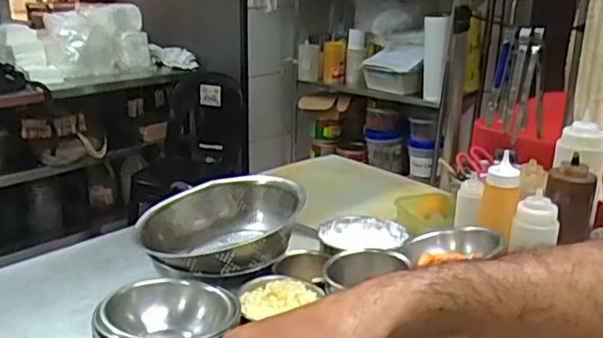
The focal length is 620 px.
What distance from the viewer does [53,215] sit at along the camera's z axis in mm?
2598

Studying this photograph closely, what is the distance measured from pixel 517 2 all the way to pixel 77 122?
1746mm

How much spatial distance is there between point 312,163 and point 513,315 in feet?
3.62

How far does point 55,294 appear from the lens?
0.95m

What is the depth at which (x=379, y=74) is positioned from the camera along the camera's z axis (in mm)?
2484

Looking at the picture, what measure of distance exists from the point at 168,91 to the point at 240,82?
1.024ft

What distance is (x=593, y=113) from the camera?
1111 mm

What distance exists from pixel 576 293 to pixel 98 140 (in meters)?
2.46

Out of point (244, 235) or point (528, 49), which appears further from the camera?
point (528, 49)

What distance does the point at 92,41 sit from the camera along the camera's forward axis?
2499 millimetres

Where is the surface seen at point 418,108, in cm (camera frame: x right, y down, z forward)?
(45.8, -24.0, 245.3)

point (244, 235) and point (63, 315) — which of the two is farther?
point (244, 235)

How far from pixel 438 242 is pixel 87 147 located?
1.93 meters

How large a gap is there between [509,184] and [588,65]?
316mm

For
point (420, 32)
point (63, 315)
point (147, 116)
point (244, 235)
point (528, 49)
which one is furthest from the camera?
point (147, 116)

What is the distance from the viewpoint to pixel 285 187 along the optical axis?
102.1cm

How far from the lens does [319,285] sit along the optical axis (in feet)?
2.75

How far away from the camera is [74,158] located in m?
2.49

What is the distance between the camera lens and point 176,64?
2.78 m

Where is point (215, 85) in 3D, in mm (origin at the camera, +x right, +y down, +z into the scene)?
(-364, -355, 2644)

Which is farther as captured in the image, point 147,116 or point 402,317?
point 147,116

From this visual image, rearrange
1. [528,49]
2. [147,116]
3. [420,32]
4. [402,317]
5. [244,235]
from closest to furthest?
[402,317], [244,235], [528,49], [420,32], [147,116]

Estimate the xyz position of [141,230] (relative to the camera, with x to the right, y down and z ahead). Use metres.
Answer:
(-0.238, 0.092, 0.928)
